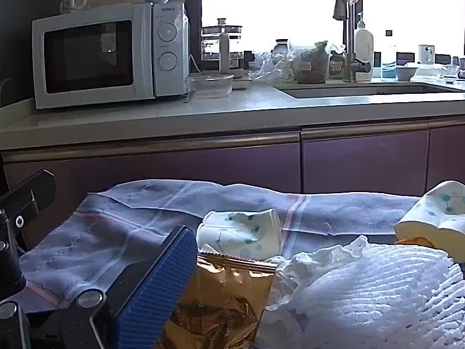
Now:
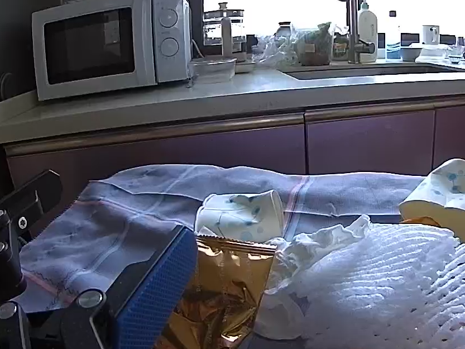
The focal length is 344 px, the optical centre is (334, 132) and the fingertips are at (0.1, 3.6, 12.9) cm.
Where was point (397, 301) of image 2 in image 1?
[394, 317]
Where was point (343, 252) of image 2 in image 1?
[341, 270]
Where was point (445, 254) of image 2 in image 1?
[439, 274]
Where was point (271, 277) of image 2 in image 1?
[272, 294]
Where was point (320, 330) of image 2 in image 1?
[319, 344]
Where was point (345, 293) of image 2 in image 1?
[345, 310]
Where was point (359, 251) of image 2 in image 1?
[357, 270]
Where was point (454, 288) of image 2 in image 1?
[447, 306]
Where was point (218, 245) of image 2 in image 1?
[220, 263]
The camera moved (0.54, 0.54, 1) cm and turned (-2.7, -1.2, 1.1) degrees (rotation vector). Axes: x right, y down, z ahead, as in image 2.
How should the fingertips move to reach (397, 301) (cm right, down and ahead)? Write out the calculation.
Same point in image 1: (394, 317)
Lens distortion: too large to triangulate
Estimated depth ≈ 15.1 cm
Right of the camera ≈ 3.1 cm
Down from the camera ≈ 8.2 cm
Offset = (right, down, depth) − fingertips = (3.1, 8.2, 15.1) − (0.1, 3.6, 12.9) = (3.0, 4.6, 2.2) cm
Is that point where the fingertips would close? no
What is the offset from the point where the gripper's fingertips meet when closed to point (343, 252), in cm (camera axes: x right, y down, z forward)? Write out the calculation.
Same point in image 1: (341, 270)
Lens distortion: small
Without the rotation = (341, 270) rotated by (2.7, 1.2, -1.1) degrees = (350, 251)
Parallax in x = 350 − 343 = 7 px, too small to triangulate
Estimated depth ≈ 20.0 cm
Right of the camera ≈ 0.5 cm
Down from the camera ≈ 7.3 cm
Offset = (right, down, depth) − fingertips = (0.5, 7.3, 20.0) − (0.1, 3.6, 12.9) = (0.4, 3.7, 7.1) cm
Is that point where the fingertips would close? no
